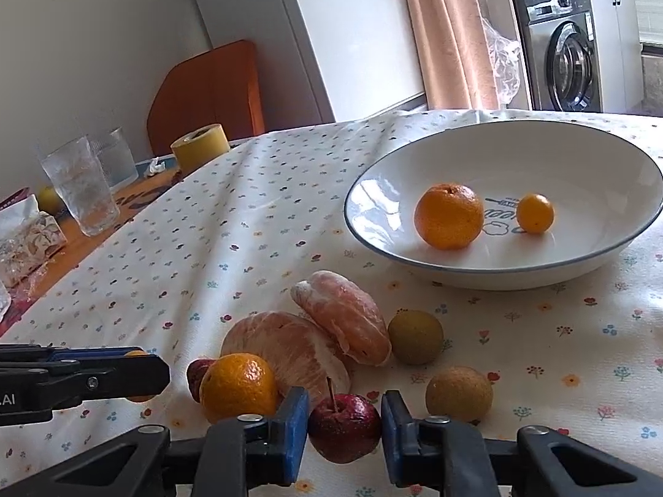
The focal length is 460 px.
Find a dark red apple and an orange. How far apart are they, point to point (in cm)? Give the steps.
Dark red apple: at (342, 430), depth ≈ 11.8 cm
Orange: at (448, 217), depth ≈ 26.1 cm
Offset in the image plane ≈ 10.0 cm
Depth offset = 26.1 - 11.8 = 14.3 cm
Distance = sqrt(offset in the image plane^2 + depth offset^2) = sqrt(10.0^2 + 14.3^2) = 17.4 cm
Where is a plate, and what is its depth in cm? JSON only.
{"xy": [605, 187], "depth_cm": 26.7}
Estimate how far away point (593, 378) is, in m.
0.179
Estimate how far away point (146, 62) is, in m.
1.200
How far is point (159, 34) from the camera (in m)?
1.188
